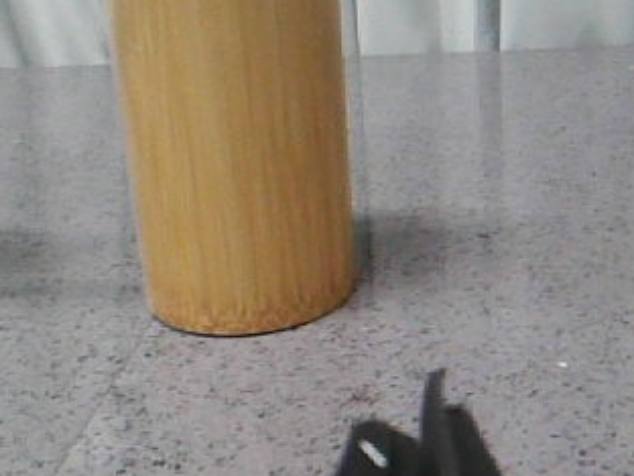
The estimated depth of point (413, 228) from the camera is 443 mm.
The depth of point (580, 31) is 738 mm.
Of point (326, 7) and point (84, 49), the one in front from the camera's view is point (326, 7).
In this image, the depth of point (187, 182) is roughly 342 mm.
